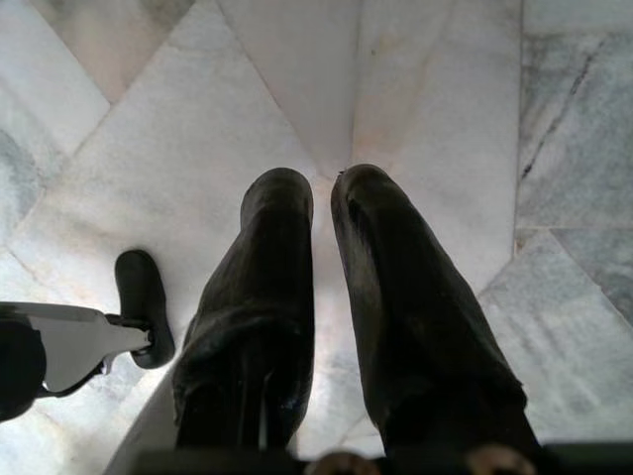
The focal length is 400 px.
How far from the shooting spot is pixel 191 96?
618 millimetres

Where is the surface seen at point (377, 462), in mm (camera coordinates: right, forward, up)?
(11, 69, -39)

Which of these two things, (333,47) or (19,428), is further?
(19,428)

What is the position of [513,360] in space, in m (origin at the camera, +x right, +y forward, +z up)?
(0.322, 0.644, -0.200)

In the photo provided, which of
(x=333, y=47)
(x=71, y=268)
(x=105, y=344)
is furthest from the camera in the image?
(x=71, y=268)

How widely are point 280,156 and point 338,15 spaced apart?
232 millimetres

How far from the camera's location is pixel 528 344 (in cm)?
63.9

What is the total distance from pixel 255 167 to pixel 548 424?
0.637 metres

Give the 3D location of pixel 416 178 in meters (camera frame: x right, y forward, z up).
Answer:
(0.157, 0.619, 0.094)

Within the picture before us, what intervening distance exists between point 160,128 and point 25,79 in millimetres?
239

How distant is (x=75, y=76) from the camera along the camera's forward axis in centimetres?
62.7

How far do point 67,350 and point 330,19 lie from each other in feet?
1.850

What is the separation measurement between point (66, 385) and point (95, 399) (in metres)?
0.333

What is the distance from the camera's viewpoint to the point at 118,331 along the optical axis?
51.6cm

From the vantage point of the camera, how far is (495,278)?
63.1 centimetres

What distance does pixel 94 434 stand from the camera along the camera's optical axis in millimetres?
689

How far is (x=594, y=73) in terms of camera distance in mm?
596

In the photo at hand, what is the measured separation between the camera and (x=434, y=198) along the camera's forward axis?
24.48 inches

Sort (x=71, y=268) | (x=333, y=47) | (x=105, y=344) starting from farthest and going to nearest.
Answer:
(x=71, y=268), (x=333, y=47), (x=105, y=344)

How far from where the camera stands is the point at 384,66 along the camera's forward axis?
60.5 centimetres

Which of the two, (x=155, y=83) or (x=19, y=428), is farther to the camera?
(x=19, y=428)

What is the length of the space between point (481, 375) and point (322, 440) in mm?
653

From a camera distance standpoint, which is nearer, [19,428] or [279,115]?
[279,115]
